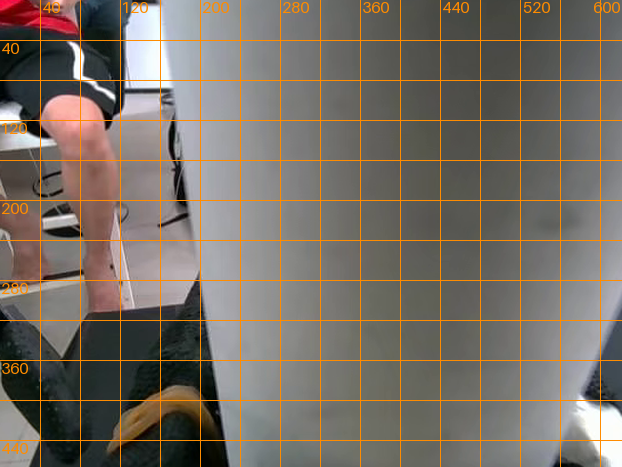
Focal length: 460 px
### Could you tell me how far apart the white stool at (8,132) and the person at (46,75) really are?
I'd say 5.8 in.

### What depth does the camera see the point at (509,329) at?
Looks like 2.1 in.

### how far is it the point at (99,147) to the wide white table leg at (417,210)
Roughly 39.5 in.

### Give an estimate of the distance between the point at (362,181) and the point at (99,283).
About 44.4 in, straight-line.

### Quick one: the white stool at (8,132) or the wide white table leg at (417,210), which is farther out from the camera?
Probably the white stool.

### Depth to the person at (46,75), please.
About 37.1 in from the camera.

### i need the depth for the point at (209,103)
Estimated at 2.0 in.

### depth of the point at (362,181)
1.9 in.

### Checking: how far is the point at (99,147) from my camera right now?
Roughly 36.7 in.

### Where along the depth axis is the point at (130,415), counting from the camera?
I'd estimate 2.6 in.

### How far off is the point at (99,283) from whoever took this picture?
Its depth is about 41.6 in.

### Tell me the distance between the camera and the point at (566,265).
Estimated at 2.0 in.

